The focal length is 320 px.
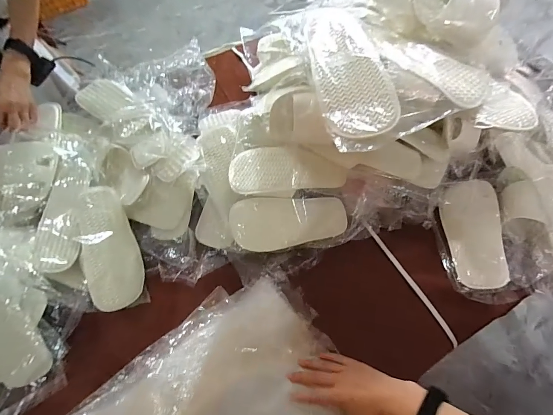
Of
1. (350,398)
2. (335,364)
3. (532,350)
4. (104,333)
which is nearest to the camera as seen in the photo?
(350,398)

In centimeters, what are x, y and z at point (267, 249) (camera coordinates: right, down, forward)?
(-1.7, 8.1, 61.0)

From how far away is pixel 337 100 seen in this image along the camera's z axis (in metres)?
0.498

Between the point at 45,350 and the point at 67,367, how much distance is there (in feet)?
0.161

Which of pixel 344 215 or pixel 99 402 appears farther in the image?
pixel 344 215

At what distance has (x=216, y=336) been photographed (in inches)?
20.85

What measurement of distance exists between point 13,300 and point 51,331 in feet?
0.265

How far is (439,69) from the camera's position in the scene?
1.642 feet

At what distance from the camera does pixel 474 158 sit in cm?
65.4

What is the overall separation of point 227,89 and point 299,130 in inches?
17.51

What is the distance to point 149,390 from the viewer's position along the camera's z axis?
0.501 metres

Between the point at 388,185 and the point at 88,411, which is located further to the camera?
the point at 388,185

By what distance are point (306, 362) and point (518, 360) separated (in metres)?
1.145

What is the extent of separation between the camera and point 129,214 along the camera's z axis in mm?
644

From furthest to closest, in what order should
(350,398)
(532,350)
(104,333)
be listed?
(532,350)
(104,333)
(350,398)

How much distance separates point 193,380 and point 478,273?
0.516m

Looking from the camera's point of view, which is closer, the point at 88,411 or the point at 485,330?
the point at 88,411

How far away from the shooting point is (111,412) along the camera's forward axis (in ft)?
1.586

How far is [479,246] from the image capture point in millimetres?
594

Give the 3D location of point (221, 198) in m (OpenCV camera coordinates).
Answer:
(-0.108, -0.017, 0.635)

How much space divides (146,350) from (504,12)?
2.757 m

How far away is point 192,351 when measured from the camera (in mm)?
527

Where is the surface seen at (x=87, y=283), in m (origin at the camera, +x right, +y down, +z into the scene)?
(-0.336, 0.135, 0.571)
